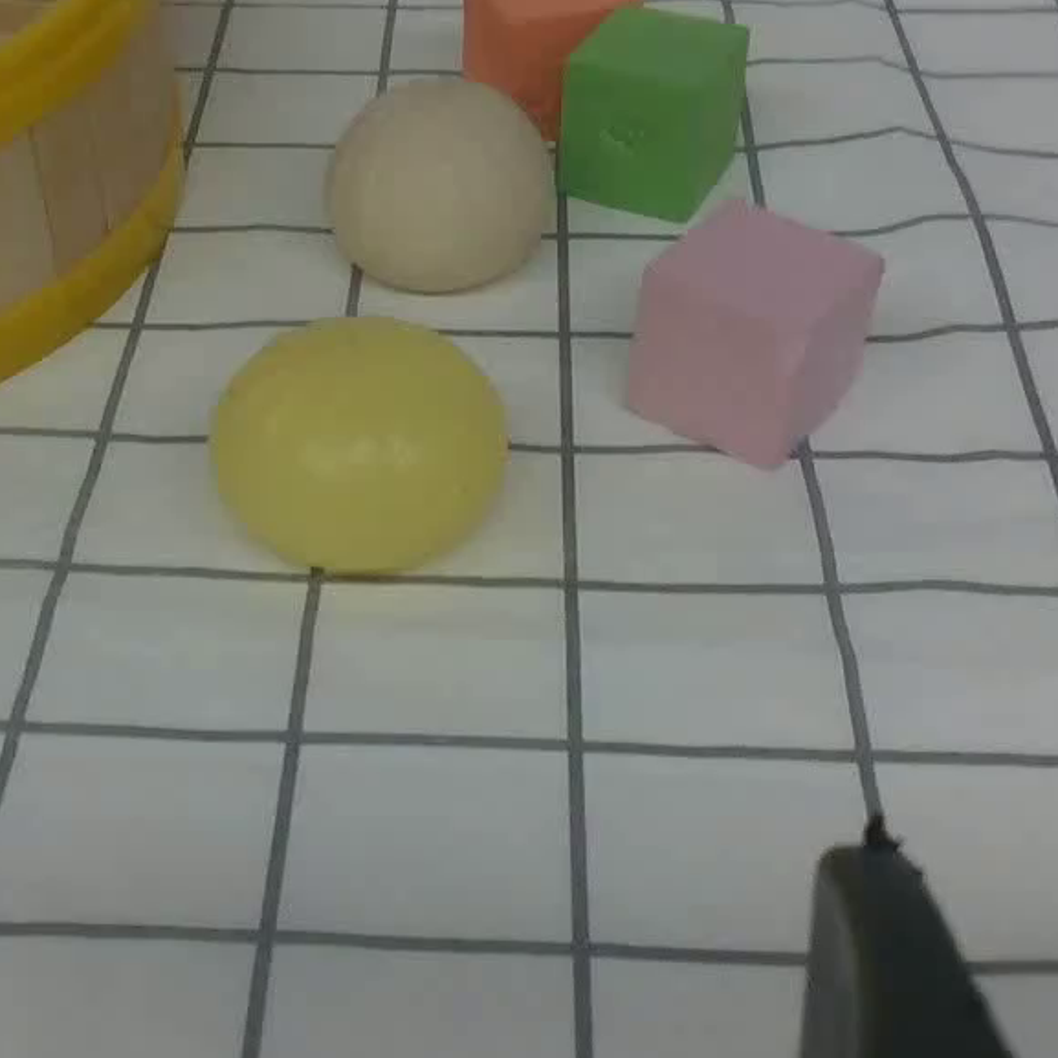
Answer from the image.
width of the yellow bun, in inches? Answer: 2.1
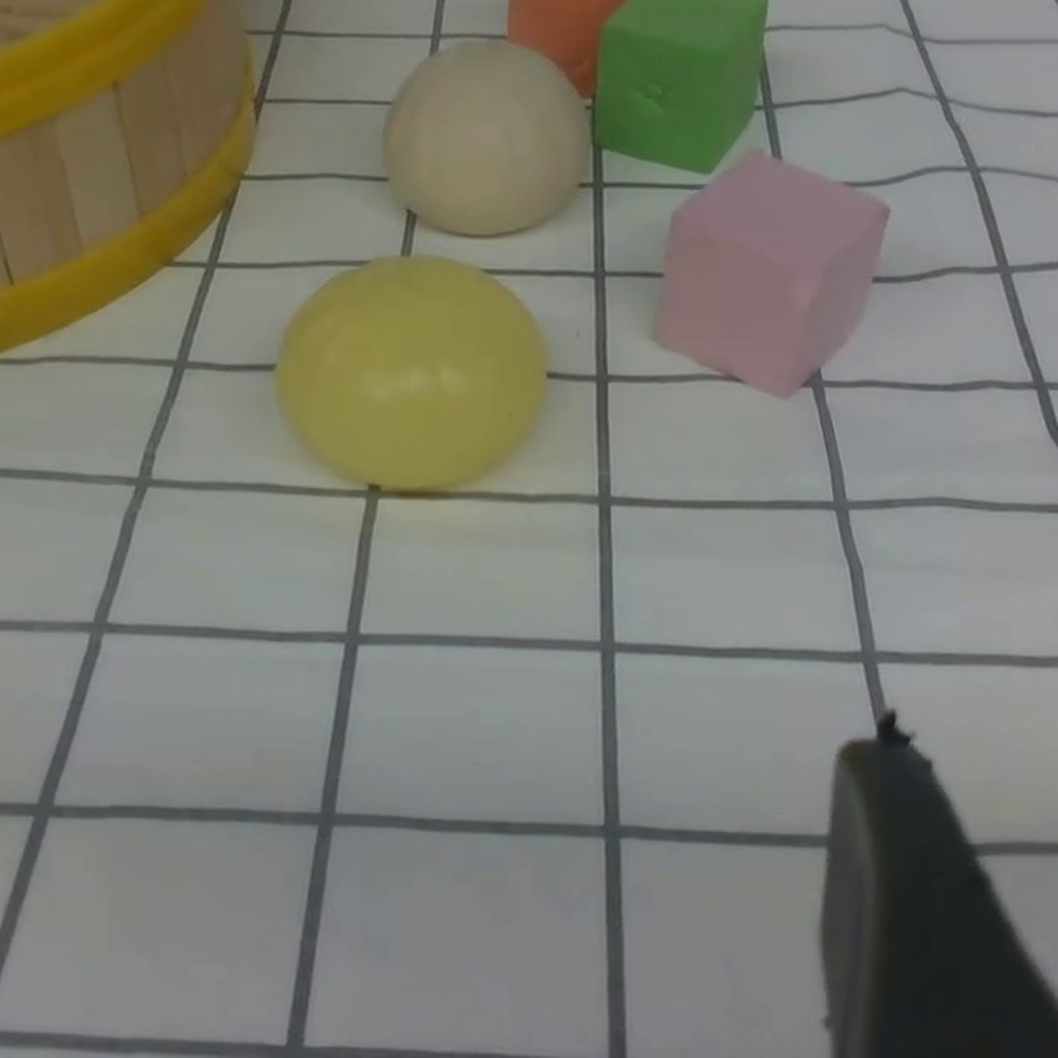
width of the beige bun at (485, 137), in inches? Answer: 2.0
